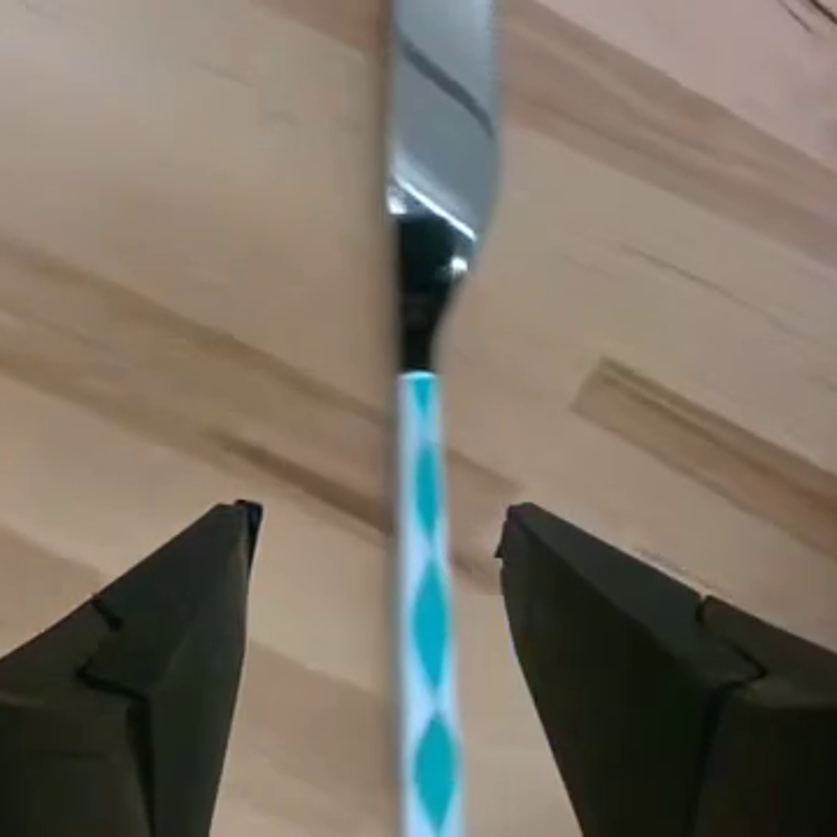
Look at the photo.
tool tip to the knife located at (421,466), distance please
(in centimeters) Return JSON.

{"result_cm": 3.5}

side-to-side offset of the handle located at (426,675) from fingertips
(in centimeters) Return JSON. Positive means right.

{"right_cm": 1.1}

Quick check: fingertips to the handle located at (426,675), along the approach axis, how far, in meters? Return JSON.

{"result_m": 0.029}

